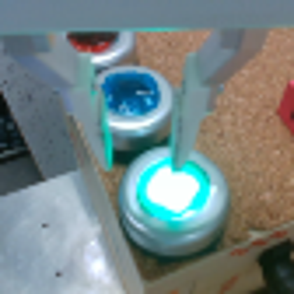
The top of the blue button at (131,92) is 0.045 m above the tabletop.
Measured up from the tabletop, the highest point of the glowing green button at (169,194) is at 0.039 m.
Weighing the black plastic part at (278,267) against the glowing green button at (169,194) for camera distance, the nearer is the glowing green button.
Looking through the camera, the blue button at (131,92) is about 0.258 m away.
